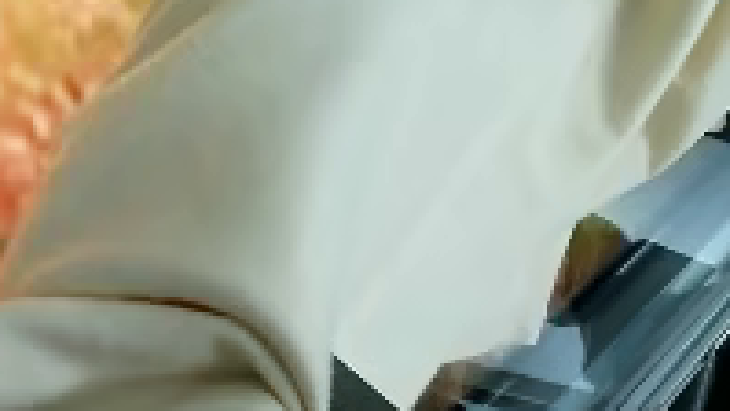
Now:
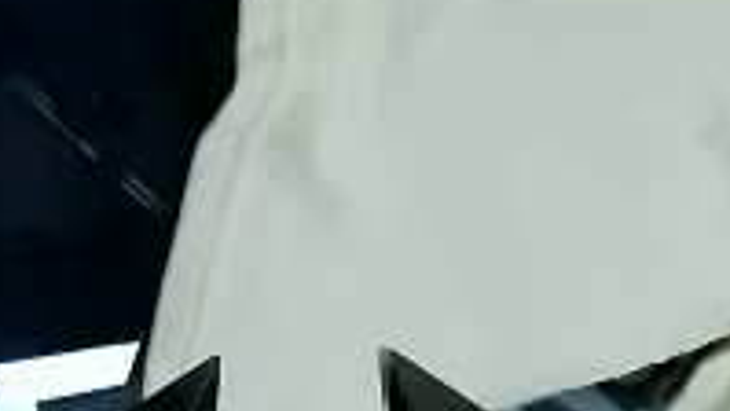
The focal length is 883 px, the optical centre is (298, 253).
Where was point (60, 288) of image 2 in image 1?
out of view
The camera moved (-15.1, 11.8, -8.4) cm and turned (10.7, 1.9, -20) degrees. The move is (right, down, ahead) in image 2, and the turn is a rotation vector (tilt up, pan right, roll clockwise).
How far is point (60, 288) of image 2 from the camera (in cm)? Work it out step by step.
Same point in image 1: out of view, so can't triangulate
Estimated depth ≈ 26.4 cm
